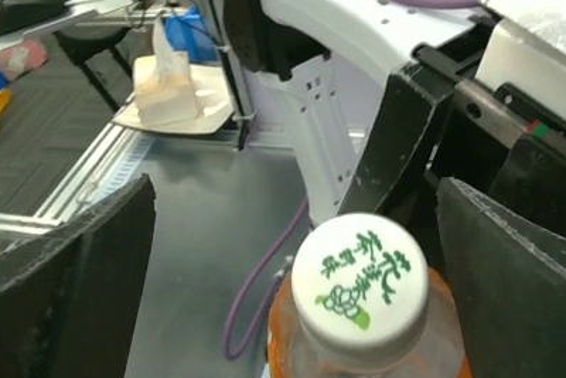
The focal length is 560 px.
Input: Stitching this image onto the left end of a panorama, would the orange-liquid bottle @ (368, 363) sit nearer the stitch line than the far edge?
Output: Yes
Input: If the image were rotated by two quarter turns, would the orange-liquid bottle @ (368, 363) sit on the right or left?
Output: Left
